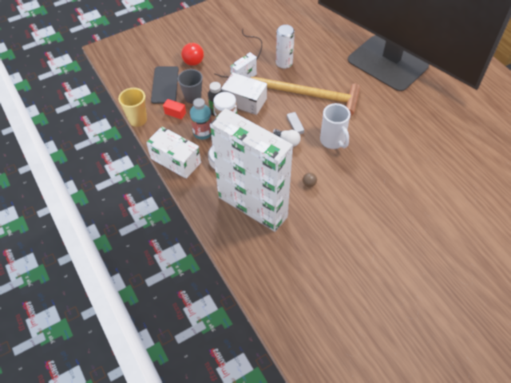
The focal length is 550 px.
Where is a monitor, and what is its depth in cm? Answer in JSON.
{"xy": [425, 36], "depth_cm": 159.1}
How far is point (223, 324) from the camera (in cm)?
215.6
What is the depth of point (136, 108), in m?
1.555
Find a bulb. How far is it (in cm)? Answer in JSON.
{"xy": [288, 136], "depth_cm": 154.6}
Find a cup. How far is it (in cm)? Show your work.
Location: (191, 80)
Edges: (190, 69), (190, 103)
Span in pixels = 103 - 69 = 34 px
True span ~ 9.9 cm
Depth = focal length * true span / span in pixels = 550 * 9.9 / 34 = 160.1 cm
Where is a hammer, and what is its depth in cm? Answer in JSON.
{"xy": [316, 92], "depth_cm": 166.8}
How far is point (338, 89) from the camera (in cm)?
170.5
